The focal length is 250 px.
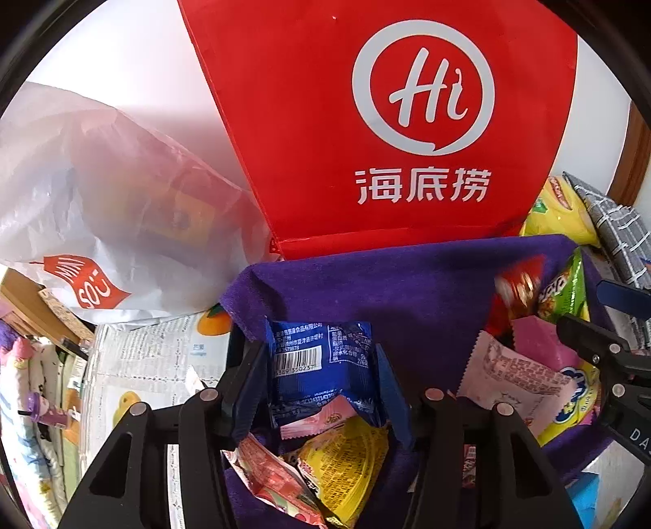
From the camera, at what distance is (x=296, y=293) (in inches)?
8.01

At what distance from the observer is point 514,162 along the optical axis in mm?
118

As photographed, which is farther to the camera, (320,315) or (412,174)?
(320,315)

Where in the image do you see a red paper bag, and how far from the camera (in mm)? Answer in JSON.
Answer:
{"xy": [366, 122], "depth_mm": 113}

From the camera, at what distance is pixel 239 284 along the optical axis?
18.6 centimetres

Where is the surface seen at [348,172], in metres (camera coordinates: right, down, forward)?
(0.017, -0.067, 0.141)

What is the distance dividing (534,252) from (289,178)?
0.230 meters

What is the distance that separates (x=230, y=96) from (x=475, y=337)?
0.746ft

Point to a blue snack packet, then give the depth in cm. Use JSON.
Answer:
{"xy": [322, 357], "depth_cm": 10.4}

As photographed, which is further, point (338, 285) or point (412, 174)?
point (338, 285)

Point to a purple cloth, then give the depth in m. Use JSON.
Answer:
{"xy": [386, 276], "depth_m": 0.196}

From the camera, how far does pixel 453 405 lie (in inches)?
2.62

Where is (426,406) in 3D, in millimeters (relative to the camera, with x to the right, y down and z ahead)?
(34, 40, 69)

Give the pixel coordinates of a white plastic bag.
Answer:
[101,195]

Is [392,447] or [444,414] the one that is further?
[392,447]

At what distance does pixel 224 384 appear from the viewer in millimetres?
81

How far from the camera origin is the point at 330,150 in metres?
0.129

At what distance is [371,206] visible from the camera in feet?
0.532

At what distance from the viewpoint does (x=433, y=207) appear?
15.9 cm

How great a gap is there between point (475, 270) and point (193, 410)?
22.4 centimetres

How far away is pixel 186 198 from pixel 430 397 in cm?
18.8
